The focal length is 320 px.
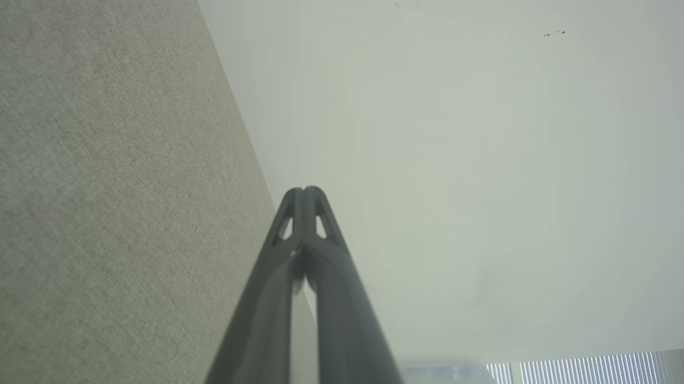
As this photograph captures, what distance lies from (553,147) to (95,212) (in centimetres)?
78.1

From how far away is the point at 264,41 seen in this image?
1.749 feet

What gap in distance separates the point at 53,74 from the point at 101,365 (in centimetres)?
15.5

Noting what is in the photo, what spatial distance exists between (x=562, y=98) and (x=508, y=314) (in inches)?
26.69

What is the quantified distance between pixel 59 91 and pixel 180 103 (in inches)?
4.42

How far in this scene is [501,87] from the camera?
603 millimetres

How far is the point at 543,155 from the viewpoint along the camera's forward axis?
0.69 metres

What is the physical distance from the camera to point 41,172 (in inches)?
5.34

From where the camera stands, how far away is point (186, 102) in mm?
265

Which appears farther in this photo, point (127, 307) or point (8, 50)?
point (127, 307)

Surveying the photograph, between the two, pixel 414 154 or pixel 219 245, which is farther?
pixel 414 154

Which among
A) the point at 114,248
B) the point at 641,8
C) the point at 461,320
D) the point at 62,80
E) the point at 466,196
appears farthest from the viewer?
the point at 461,320

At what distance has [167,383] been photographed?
0.21 metres

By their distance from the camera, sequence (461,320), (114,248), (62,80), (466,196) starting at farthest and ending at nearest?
(461,320), (466,196), (114,248), (62,80)

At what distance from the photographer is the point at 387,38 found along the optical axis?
54.1 cm

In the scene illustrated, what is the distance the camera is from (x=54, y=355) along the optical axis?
138 millimetres

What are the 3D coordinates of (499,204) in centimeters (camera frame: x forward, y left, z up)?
(77.2, -36.5, -2.7)

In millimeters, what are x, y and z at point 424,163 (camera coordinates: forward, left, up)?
(699, -176, 64)

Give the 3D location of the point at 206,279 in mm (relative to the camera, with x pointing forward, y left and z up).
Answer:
(264, 114, -73)

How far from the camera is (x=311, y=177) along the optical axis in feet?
2.33

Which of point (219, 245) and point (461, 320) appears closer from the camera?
point (219, 245)

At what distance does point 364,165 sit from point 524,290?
25.23 inches

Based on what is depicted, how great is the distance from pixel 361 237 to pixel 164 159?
644 mm
